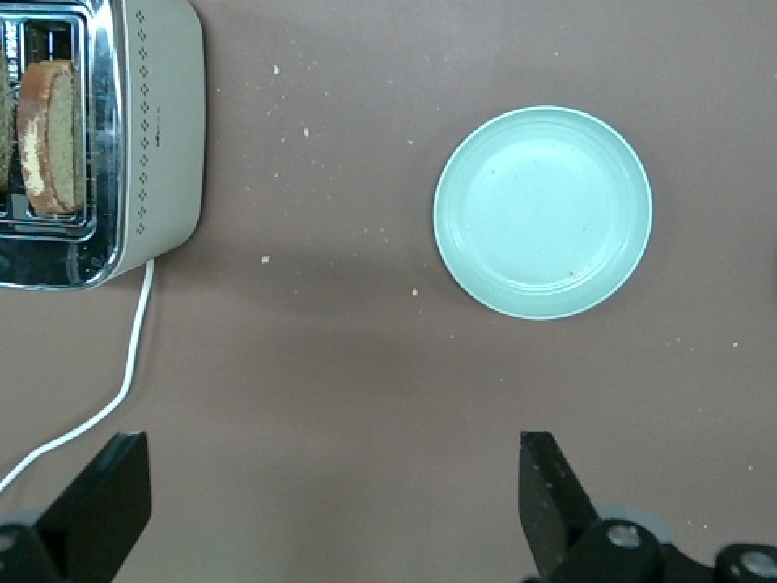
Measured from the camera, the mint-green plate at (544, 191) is 59 centimetres away.
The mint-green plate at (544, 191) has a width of 20 centimetres.
